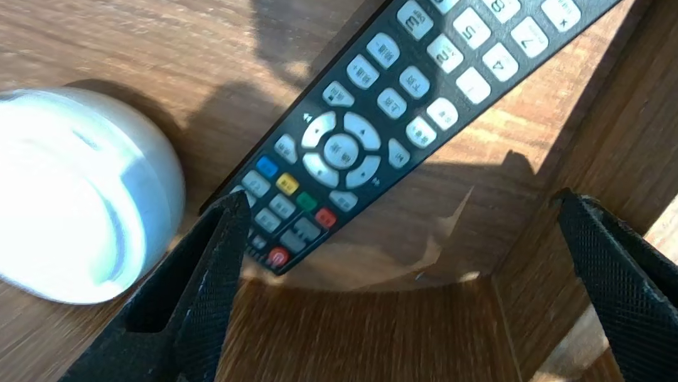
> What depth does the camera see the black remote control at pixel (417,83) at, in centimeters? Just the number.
13.1
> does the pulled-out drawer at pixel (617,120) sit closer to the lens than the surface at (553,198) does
Yes.
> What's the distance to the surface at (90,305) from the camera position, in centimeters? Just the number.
17.1
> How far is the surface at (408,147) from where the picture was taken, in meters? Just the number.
0.143
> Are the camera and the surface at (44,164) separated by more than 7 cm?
Yes.
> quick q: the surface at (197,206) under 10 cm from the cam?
No.
